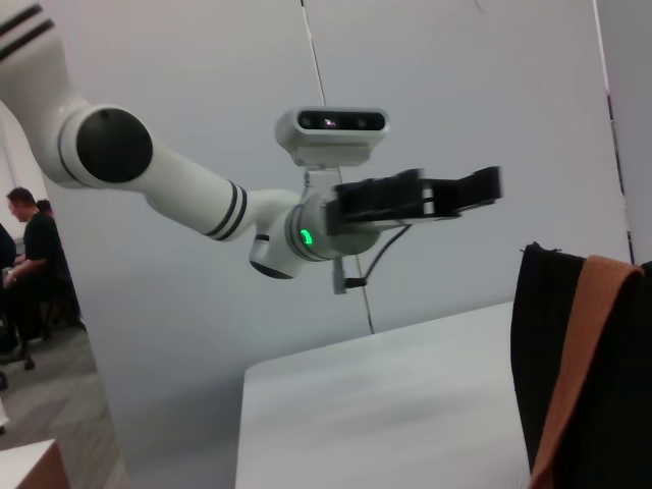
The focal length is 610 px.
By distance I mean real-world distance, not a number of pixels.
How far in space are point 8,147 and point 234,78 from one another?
10.599 feet

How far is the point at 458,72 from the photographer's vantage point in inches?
34.72

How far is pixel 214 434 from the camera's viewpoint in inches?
35.64

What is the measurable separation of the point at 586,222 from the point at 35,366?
3248 millimetres

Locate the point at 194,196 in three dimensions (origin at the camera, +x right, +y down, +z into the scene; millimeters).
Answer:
(-118, -42, 524)

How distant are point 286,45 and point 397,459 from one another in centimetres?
56.6

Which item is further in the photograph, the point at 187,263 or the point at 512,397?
the point at 187,263

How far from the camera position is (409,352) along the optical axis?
78.5cm

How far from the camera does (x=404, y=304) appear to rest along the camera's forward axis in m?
0.926

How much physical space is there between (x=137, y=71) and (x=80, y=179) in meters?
0.402

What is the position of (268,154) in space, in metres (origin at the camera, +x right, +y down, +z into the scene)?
(-0.091, -0.128, 0.861)

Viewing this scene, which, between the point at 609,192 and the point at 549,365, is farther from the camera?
the point at 609,192

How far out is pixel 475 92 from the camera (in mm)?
890

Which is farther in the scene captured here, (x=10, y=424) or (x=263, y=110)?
(x=10, y=424)

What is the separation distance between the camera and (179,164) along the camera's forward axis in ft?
1.684

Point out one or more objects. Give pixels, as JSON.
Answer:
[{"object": "person", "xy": [32, 255]}]

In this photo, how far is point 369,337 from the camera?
34.73 inches

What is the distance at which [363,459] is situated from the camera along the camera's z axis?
54.0 cm
